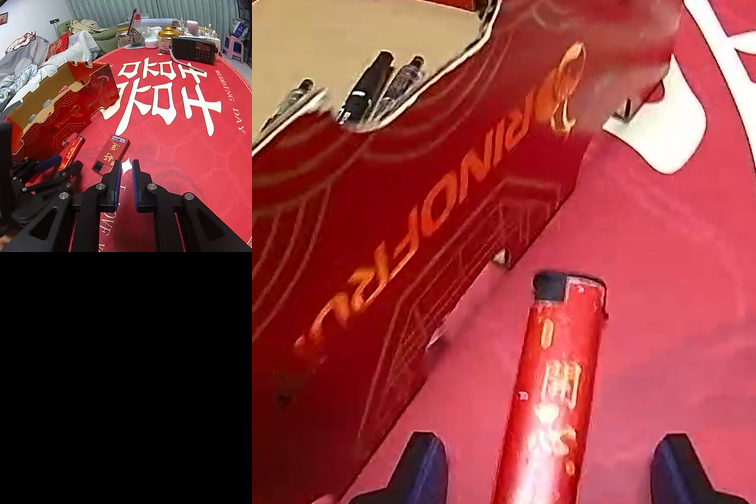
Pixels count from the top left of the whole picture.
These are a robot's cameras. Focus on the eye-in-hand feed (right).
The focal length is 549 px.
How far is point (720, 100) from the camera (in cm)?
20.1
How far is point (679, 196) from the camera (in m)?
0.172
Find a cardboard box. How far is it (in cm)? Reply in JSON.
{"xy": [382, 292], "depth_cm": 9.9}
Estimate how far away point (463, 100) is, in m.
0.091
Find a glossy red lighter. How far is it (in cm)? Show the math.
Location: (547, 426)
Edges: (507, 418), (588, 433)
Span in the image = sqrt((588 - 507)^2 + (433 - 418)^2) = 82 px
Physical span: about 1.9 cm
Distance from the camera = focal length * physical span / span in the image = 549 * 1.9 / 82 = 12.7 cm
